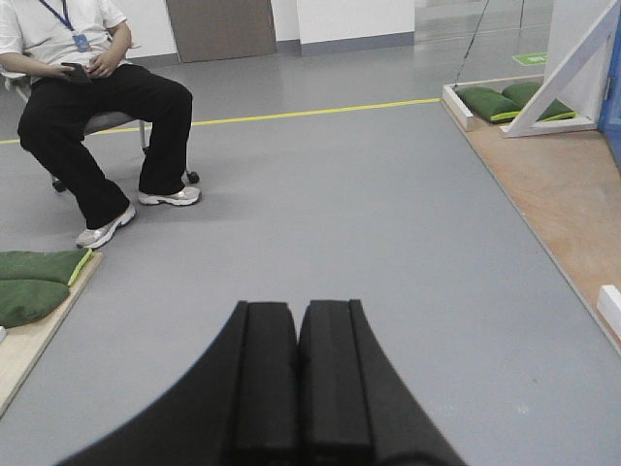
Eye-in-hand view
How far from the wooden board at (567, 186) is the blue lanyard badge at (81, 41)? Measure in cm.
195.3

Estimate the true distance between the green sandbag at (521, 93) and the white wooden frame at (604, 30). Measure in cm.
53.8

